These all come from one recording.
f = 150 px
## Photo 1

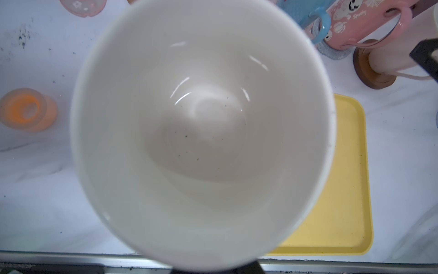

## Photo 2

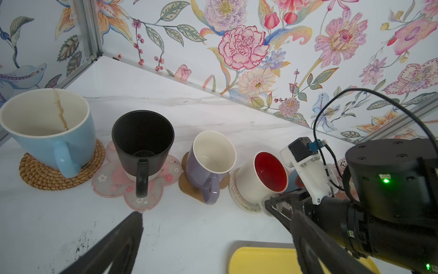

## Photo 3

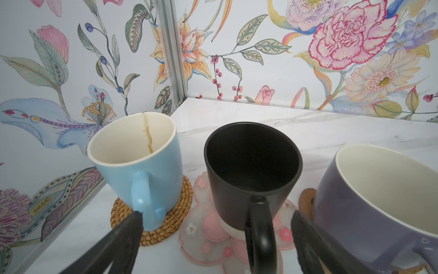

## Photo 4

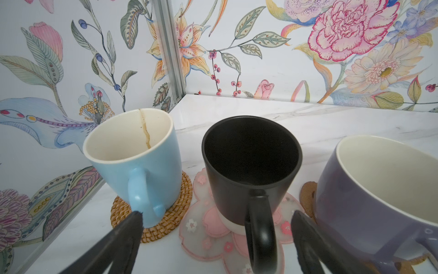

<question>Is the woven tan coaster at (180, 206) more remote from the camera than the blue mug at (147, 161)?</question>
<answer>Yes</answer>
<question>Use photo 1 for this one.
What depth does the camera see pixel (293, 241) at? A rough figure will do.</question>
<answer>26 cm</answer>
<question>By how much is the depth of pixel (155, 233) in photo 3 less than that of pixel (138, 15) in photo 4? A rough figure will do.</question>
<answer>17 cm</answer>
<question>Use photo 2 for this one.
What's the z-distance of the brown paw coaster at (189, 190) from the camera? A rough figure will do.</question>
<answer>31 cm</answer>
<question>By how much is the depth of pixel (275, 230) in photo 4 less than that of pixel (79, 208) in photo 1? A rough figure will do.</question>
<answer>3 cm</answer>
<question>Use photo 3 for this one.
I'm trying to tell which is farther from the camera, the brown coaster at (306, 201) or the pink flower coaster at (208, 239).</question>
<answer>The brown coaster</answer>
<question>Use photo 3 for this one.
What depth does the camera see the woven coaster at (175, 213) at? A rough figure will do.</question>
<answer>20 cm</answer>
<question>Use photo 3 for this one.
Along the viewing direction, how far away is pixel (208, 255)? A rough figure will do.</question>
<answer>17 cm</answer>
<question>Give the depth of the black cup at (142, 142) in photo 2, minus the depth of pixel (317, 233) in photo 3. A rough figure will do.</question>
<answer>23 cm</answer>
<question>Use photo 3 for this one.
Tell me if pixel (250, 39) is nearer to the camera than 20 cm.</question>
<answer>No</answer>
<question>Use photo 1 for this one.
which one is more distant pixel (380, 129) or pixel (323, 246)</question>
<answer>Pixel (380, 129)</answer>
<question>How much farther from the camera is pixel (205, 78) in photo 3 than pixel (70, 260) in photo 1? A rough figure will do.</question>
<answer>30 cm</answer>
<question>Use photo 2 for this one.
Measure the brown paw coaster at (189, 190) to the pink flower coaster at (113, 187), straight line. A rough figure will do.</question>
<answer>13 cm</answer>
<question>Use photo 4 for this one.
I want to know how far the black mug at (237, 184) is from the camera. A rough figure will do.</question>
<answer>10 cm</answer>
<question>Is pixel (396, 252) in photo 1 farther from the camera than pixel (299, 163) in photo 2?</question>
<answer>Yes</answer>
